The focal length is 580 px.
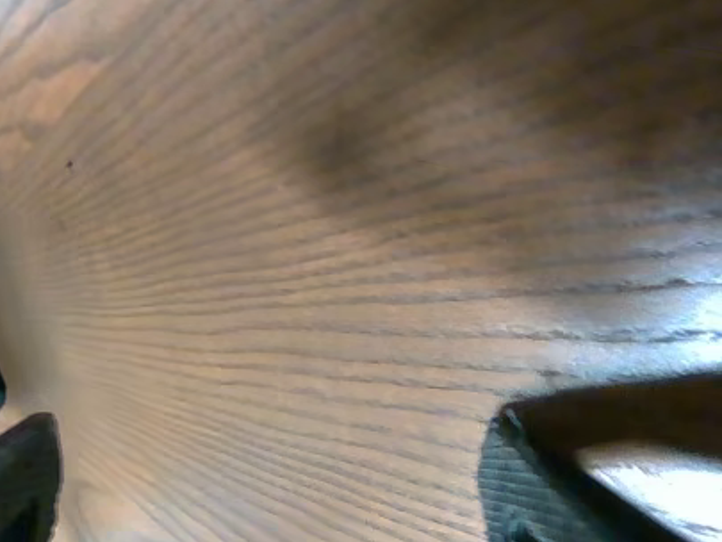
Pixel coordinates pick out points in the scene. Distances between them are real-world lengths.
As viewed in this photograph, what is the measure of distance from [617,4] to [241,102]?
74 millimetres

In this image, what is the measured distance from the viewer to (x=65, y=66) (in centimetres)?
17.6

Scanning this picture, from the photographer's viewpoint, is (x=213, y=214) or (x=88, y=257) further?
(x=88, y=257)

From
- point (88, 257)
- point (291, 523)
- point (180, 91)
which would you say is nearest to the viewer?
point (180, 91)

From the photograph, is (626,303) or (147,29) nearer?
(626,303)

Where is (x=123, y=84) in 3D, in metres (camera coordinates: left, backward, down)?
(0.066, -0.152, -0.052)

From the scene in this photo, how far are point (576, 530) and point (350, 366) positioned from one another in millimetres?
57

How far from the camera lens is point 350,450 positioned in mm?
131

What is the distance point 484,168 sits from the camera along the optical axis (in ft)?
0.281

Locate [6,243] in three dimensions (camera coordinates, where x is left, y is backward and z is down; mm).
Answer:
(206, -310, -16)

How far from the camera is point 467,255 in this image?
9.2 cm

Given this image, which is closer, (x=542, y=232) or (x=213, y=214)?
(x=542, y=232)

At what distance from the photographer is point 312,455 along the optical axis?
5.61 inches

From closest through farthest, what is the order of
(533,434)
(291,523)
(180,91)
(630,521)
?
(630,521)
(533,434)
(180,91)
(291,523)

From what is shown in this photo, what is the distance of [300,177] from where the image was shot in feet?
0.371

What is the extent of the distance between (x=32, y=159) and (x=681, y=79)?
0.789ft

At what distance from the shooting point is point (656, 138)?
2.75 inches

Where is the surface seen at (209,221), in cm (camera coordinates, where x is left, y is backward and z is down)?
(3.8, -14.2, -1.2)

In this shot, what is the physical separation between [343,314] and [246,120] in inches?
1.78

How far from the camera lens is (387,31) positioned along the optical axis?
0.291 feet

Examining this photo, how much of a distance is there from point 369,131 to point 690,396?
58 millimetres

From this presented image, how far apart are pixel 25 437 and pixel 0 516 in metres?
0.011

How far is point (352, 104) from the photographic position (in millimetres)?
98
